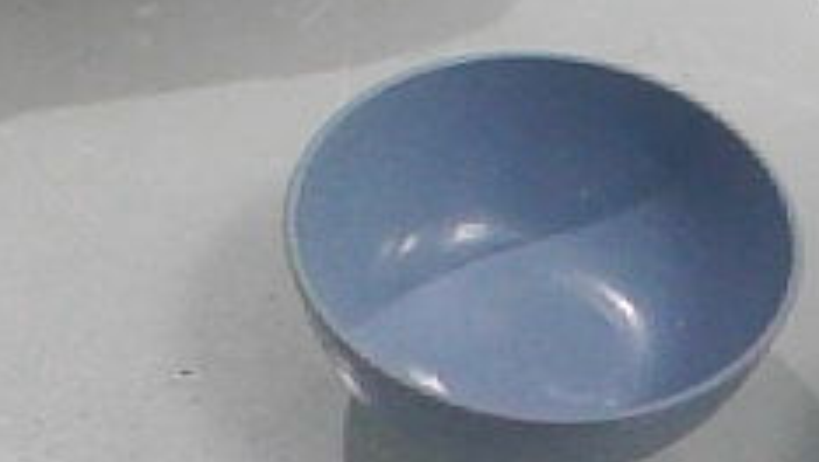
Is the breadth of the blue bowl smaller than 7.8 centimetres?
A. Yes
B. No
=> B
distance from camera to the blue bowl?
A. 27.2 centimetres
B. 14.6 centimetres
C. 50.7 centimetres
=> C
